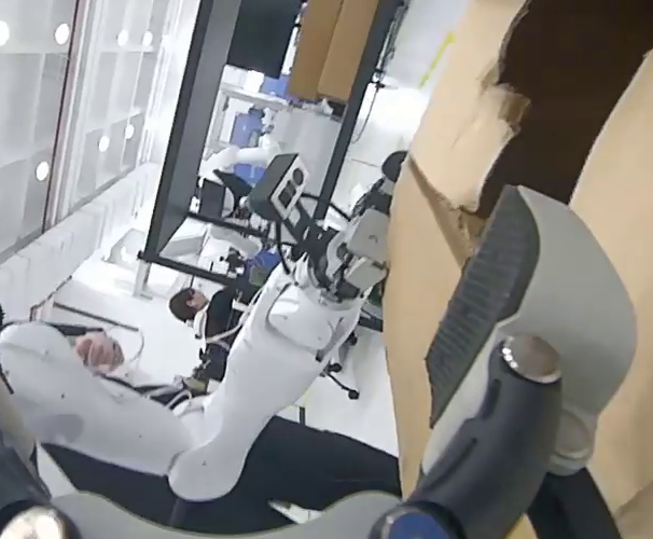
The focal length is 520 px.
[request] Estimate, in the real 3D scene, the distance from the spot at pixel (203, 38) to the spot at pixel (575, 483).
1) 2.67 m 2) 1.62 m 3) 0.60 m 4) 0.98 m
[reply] 4) 0.98 m
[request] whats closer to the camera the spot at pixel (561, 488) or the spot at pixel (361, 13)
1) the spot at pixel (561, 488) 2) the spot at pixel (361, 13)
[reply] 1) the spot at pixel (561, 488)
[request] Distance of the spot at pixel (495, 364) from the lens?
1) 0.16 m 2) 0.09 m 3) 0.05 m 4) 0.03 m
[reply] 2) 0.09 m
